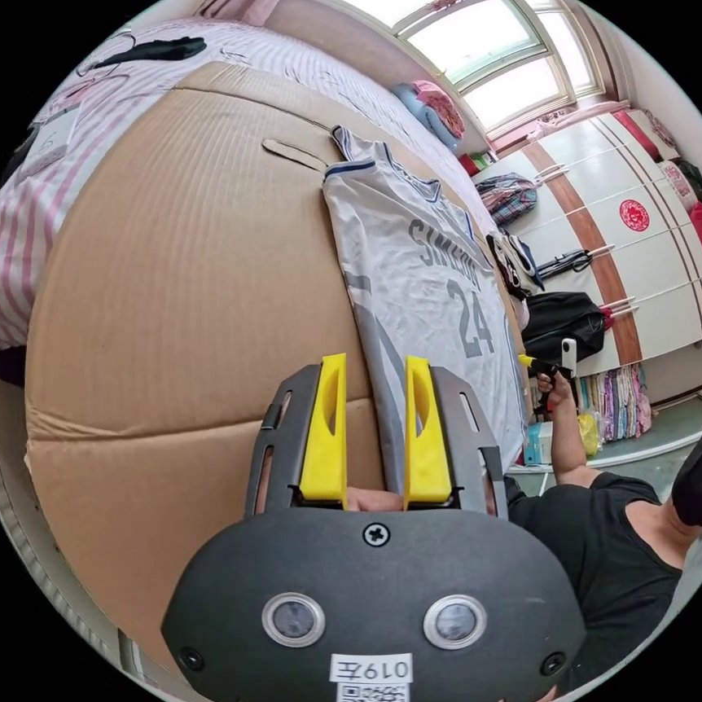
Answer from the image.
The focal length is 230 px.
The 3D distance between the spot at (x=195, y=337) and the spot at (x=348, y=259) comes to 15.9 cm.
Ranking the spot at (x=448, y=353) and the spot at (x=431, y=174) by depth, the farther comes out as the spot at (x=431, y=174).
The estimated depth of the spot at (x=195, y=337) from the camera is 12.6 cm.
